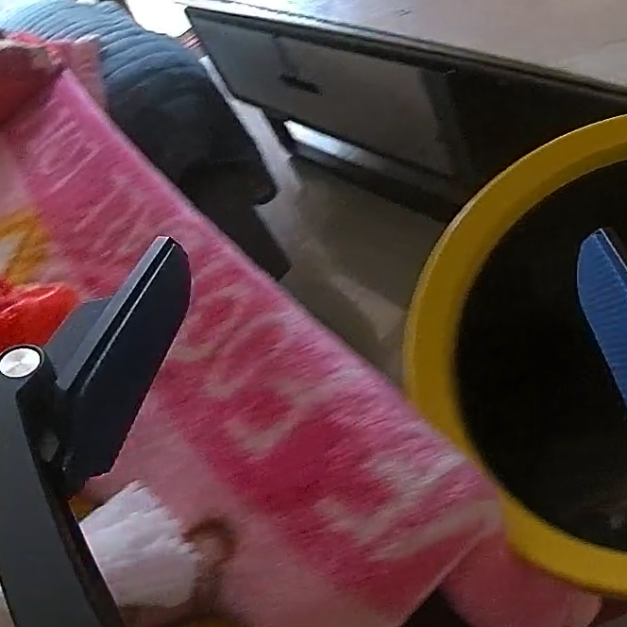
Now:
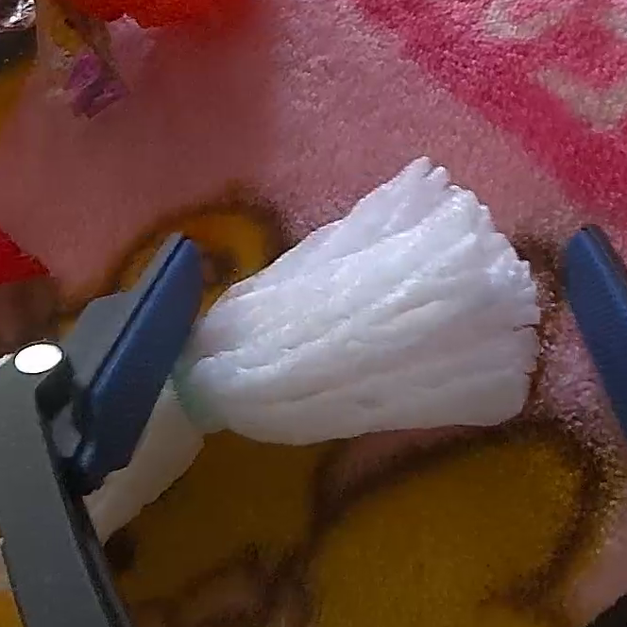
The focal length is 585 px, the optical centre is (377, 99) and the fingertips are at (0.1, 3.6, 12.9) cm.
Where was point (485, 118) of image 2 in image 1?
[196, 450]
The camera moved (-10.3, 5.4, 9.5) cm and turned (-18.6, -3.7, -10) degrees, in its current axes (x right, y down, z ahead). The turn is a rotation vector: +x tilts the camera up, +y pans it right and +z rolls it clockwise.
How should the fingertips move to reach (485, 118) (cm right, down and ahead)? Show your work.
In image 1: (196, 450)
Lens distortion: too large to triangulate
Depth by eye ≈ 14.0 cm
Right of the camera = (x - centre x) * depth / focal length = (485 - 377) * 14.0 / 585 = 2.6 cm
Down from the camera = (y - centre y) * depth / focal length = (118 - 99) * 14.0 / 585 = 0.5 cm
Offset = (right, down, depth) - fingertips = (2.6, 0.5, 14.0) - (0.1, 3.6, 12.9) = (2.5, -3.1, 1.1) cm
Would the fingertips close on that exact spot? no
